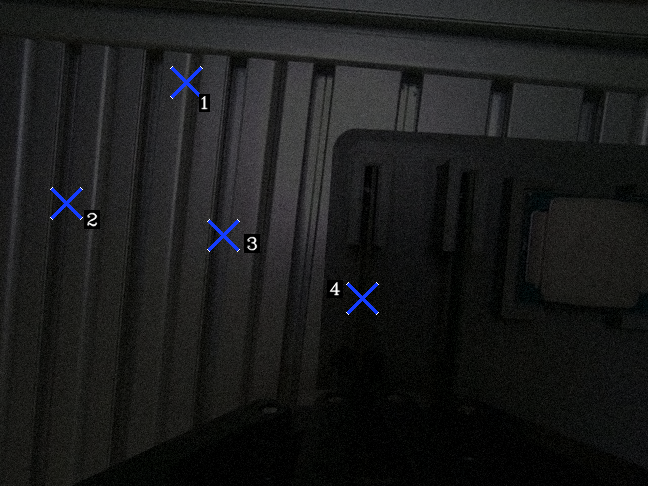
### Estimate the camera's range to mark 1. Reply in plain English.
The range from the camera to mark 1 is 184 mm.

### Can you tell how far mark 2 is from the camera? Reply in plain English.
By my estimate, mark 2 is 192 mm from the camera.

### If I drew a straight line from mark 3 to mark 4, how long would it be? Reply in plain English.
The distance separating mark 3 and mark 4 is roughly 72 mm.

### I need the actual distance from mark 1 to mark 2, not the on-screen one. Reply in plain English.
Mark 1 and mark 2 sit about 83 mm from each other.

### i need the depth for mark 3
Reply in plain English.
Mark 3 lies at roughly 187 mm from the camera.

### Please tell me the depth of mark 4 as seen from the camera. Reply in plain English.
Seen from the camera, mark 4 lies at a depth of 169 mm.

